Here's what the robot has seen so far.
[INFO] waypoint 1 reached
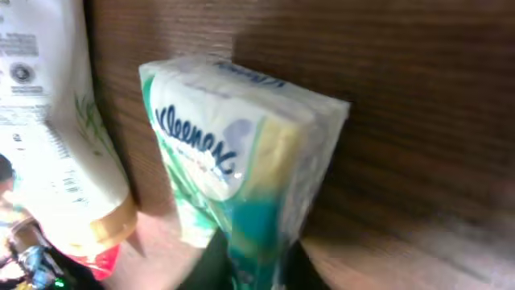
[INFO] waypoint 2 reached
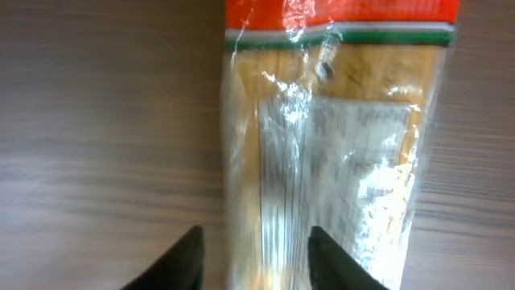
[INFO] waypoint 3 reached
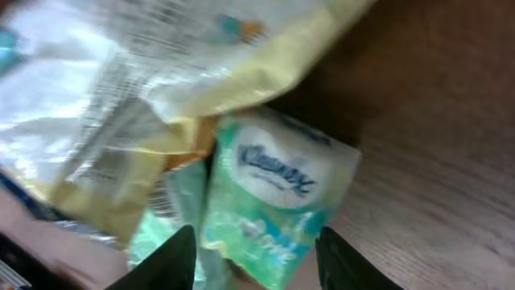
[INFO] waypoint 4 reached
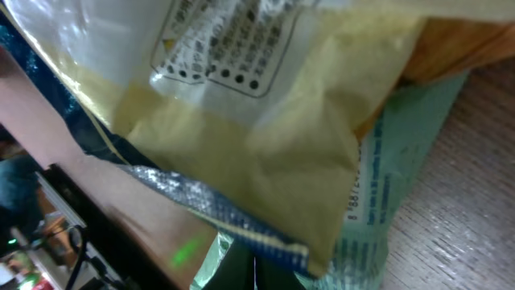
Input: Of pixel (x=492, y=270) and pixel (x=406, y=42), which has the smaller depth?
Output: Pixel (x=406, y=42)
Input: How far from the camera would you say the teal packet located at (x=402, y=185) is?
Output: Approx. 8.2 centimeters
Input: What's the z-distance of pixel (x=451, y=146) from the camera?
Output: Approx. 7.3 centimeters
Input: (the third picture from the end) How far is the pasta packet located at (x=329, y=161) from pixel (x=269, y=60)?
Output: Approx. 5.5 centimeters
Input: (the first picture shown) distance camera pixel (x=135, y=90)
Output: Approx. 13.6 centimeters
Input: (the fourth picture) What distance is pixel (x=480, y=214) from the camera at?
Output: Approx. 7.6 centimeters
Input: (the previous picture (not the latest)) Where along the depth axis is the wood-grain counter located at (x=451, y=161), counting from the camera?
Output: Approx. 9.7 centimeters
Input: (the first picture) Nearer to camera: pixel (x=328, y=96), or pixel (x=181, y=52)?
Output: Pixel (x=328, y=96)
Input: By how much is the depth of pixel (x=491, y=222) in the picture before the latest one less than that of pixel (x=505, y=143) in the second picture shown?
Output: 4.2 centimeters
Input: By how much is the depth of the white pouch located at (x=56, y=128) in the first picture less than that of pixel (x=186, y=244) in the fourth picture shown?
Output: 8.0 centimeters
